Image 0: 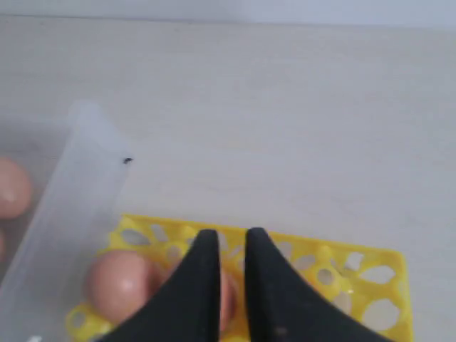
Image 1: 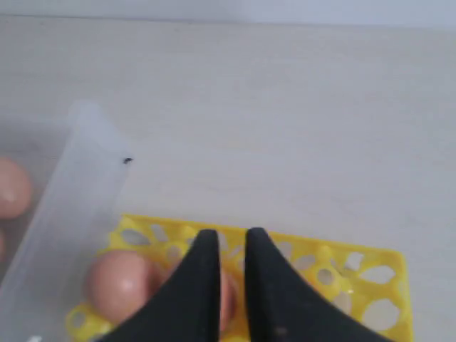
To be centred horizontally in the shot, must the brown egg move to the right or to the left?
right

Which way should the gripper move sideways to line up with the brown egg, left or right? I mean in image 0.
left

